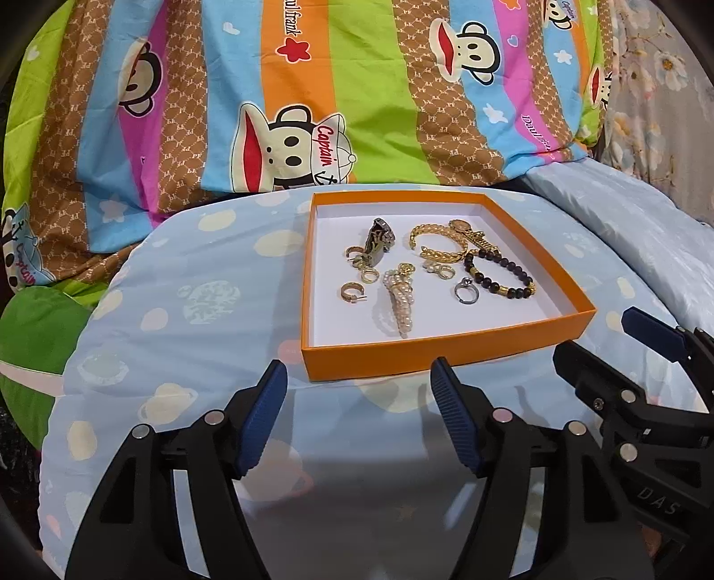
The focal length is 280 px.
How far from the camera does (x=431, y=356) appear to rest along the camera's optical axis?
145mm

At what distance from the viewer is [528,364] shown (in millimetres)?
152

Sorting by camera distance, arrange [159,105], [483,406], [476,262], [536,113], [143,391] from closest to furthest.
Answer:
[483,406] → [143,391] → [476,262] → [159,105] → [536,113]

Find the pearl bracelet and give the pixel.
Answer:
(400,308)

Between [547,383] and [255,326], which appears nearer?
[547,383]

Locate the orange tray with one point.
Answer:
(446, 350)

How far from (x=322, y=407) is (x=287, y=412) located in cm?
2.0

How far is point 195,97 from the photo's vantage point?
35.7cm

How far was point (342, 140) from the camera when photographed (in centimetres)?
42.9

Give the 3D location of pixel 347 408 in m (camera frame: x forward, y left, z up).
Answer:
(0.139, 0.005, -0.064)

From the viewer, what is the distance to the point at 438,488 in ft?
0.339

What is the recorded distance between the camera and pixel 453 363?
0.153 meters

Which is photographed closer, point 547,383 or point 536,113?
point 547,383

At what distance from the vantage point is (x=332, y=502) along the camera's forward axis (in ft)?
0.328

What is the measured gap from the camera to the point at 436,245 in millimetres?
259

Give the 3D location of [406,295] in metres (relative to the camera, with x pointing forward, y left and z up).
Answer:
(0.188, -0.034, -0.004)

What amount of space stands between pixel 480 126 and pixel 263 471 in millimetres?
626

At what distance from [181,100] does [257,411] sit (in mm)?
594

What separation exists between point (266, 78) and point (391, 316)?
45.1cm
